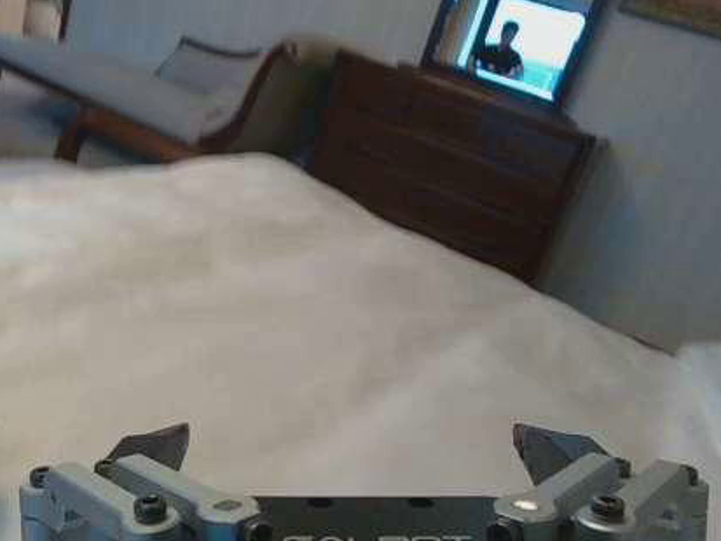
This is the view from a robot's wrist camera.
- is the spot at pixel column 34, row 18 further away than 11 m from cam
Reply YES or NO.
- NO
